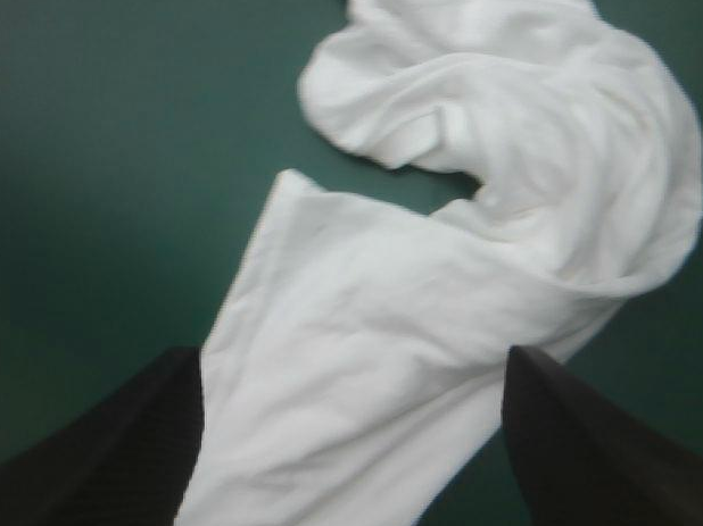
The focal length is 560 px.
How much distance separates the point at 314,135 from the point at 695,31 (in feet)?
0.69

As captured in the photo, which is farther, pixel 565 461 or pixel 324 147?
pixel 324 147

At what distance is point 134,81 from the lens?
33.3 centimetres

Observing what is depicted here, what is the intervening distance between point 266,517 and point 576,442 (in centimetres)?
25.4

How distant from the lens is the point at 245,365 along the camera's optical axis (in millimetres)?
308

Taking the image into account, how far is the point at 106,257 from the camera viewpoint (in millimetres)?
331

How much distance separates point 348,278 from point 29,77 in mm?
232

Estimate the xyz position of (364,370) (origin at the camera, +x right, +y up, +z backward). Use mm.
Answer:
(7, -58, -305)

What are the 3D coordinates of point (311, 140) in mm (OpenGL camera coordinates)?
(-23, 70, -319)

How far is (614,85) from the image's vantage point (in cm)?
28.8

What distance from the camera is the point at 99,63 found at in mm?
336

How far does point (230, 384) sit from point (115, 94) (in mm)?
185

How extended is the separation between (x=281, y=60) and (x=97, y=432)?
0.910ft

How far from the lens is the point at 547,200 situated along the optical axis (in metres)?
0.29

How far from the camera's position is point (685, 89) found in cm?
29.5

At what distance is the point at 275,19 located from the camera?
1.060ft

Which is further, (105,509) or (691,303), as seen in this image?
(691,303)

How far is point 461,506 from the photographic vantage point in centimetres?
30.0

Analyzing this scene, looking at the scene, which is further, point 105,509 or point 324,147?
point 324,147

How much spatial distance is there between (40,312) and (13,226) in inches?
2.16

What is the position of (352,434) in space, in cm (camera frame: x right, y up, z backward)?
(0.0, -9.1, -30.5)
